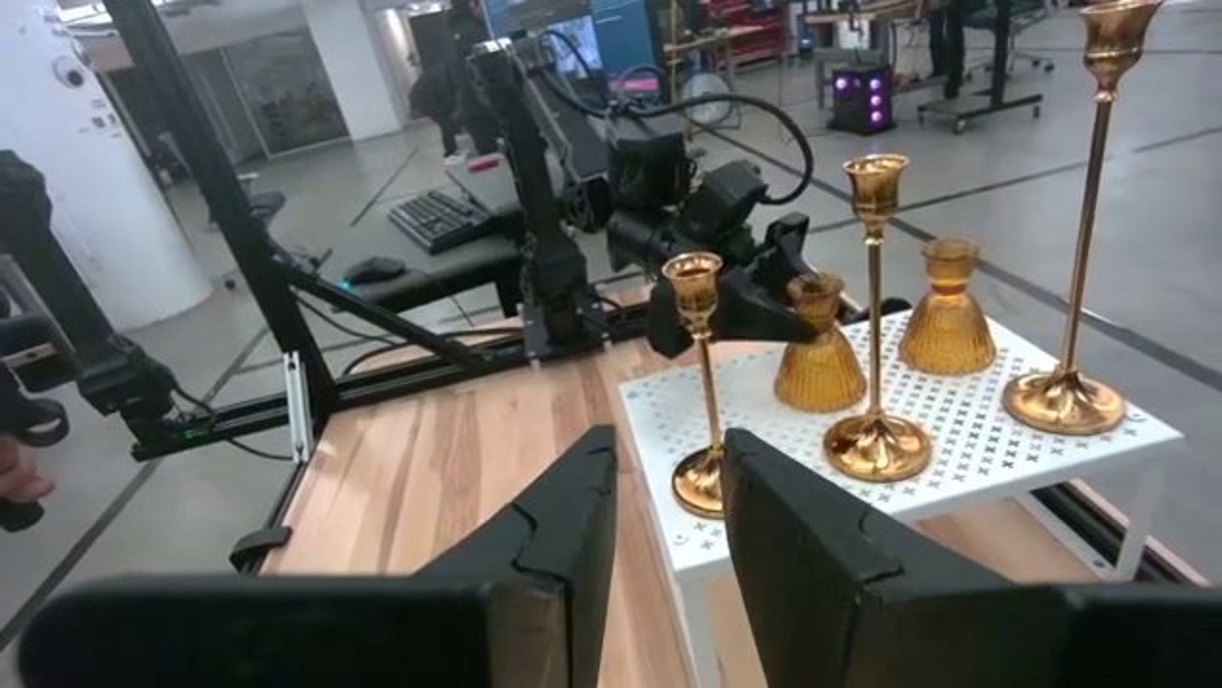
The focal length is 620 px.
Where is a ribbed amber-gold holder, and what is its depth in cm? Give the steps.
Position in the image: (821, 381)
Opposite edges: (795, 279), (825, 411)
Size in the image = √((825 − 795)² + (411 − 279)²) = 135 px
Actual size ≈ 10.2 cm
Distance from the camera = focal length × actual size ÷ size in the image = 620 × 10.2 ÷ 135 = 46.8 cm
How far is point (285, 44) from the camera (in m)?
5.423
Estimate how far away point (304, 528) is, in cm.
68.7
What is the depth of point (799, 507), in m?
0.073
